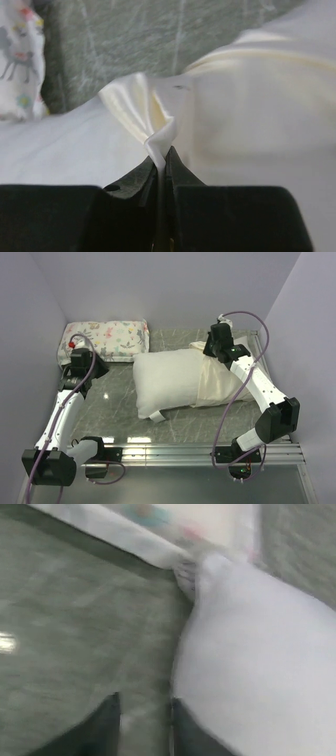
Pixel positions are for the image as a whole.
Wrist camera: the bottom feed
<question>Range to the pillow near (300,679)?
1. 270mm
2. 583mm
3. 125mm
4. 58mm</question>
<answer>1</answer>
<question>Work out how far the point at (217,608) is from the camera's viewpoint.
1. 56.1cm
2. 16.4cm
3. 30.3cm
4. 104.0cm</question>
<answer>3</answer>
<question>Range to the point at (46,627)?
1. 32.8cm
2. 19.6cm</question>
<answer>1</answer>
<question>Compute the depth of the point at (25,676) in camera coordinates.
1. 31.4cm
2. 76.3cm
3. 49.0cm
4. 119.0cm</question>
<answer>1</answer>
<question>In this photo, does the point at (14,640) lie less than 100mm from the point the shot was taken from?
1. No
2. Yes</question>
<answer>1</answer>
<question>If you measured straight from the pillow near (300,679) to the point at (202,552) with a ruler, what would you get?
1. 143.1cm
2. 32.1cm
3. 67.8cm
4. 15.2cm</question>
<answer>4</answer>
